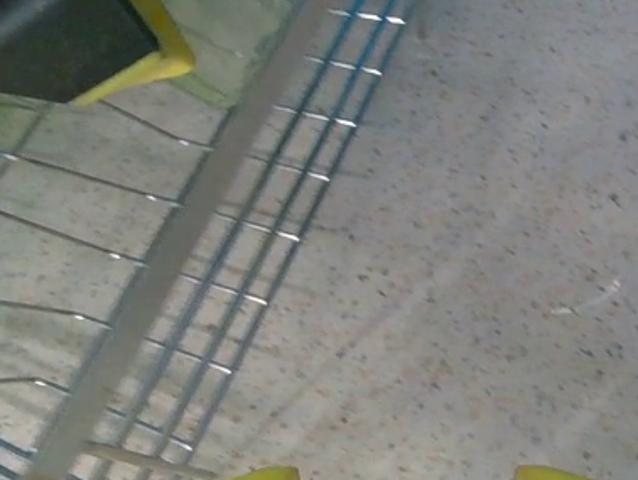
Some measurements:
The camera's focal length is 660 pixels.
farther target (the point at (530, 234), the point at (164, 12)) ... The point at (530, 234).
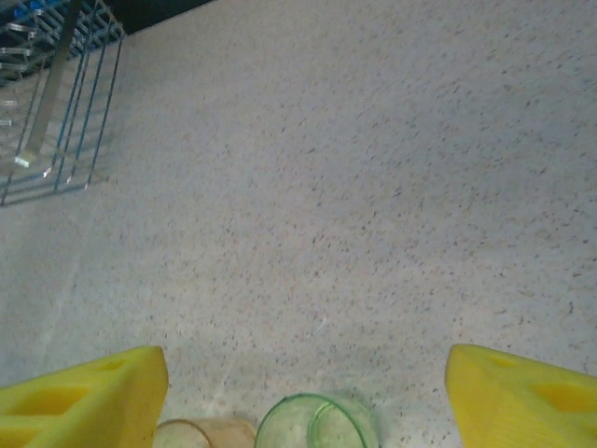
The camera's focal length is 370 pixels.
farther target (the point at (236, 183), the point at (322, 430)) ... The point at (236, 183).
